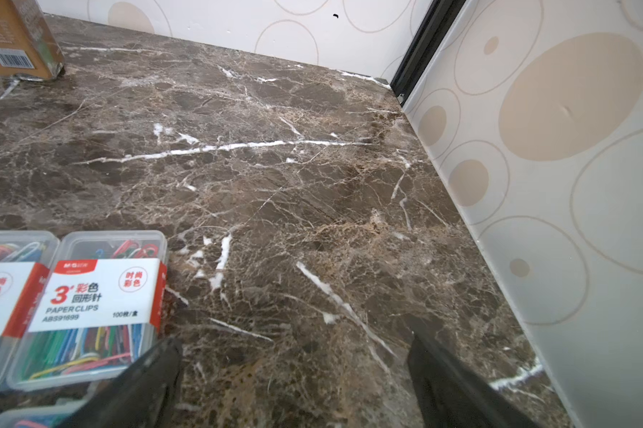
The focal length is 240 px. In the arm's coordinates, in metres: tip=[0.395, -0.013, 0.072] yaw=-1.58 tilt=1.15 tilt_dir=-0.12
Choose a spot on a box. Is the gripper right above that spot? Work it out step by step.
Box: pixel (36, 55)
Spot straight below the gripper: (274, 370)
Error right in the picture ≈ -0.224 m
Error up in the picture ≈ 0.205 m
Picture right, in the arm's axes = (cos(yaw), sin(yaw)) = (cos(-1.58), sin(-1.58)) = (-0.009, -1.000)
Picture up, in the arm's axes = (-sin(yaw), cos(yaw)) = (1.000, -0.009)
Move = error right × picture right + error up × picture up = -0.224 × (-0.009, -1.000) + 0.205 × (1.000, -0.009) = (0.207, 0.222) m
Target = tip + move = (0.395, -0.013) + (0.207, 0.222) = (0.602, 0.209) m
Length of the move = √(0.207² + 0.222²) = 0.304 m
Lined up (within 0.02 m)? 0.304 ≥ 0.02, so no
